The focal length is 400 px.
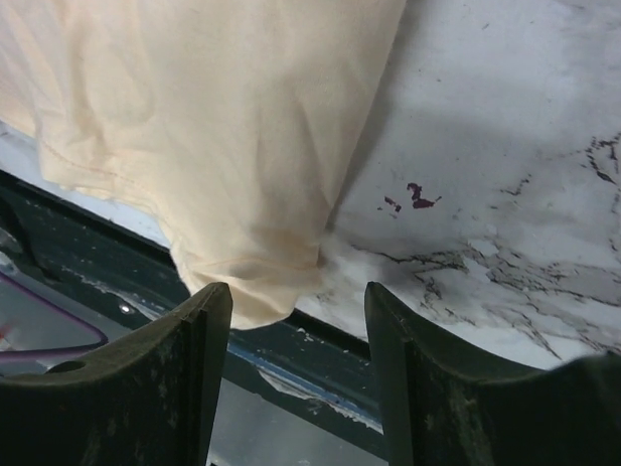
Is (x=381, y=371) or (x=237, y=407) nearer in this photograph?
(x=381, y=371)

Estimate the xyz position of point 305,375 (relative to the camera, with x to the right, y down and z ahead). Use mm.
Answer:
(-3, 90, 247)

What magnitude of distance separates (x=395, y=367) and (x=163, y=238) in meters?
0.15

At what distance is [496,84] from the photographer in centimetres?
8.8

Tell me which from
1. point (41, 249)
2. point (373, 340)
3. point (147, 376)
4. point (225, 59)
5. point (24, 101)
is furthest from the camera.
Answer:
point (41, 249)

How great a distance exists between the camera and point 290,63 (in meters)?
0.09

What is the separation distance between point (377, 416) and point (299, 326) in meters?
0.08

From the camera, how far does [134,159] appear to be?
0.494 feet

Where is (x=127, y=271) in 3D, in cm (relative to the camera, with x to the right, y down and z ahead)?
(-11.9, 2.5, 25.6)

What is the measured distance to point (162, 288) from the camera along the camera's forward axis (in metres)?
0.25

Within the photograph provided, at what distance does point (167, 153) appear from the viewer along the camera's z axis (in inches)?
5.60

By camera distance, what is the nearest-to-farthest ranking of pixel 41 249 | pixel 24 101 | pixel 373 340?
pixel 373 340, pixel 24 101, pixel 41 249

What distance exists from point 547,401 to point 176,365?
7.7 cm

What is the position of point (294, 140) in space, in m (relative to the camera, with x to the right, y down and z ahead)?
(-0.004, -0.026, 0.111)

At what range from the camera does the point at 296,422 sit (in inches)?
12.25

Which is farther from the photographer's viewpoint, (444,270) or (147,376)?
(444,270)

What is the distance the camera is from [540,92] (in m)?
0.09

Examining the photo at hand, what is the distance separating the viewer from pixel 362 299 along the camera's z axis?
6.50 inches

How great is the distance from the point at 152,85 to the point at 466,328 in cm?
14.0

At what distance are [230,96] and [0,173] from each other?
22.0 centimetres

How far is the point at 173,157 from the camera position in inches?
5.61

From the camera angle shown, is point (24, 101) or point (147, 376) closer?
point (147, 376)
